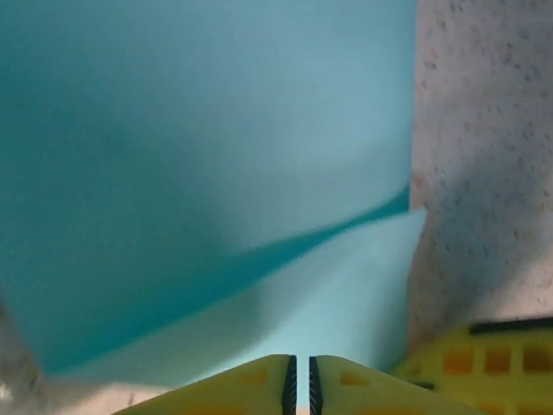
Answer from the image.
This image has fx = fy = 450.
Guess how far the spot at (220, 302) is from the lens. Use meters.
Maybe 0.103 meters.

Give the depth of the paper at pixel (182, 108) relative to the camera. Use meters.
Roughly 0.085 meters from the viewpoint.

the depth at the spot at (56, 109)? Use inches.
It's 2.9 inches away.

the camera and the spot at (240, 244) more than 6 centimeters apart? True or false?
True

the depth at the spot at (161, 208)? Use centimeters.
8.9 centimeters, roughly.

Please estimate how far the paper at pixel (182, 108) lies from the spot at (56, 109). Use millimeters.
Around 21 millimeters.

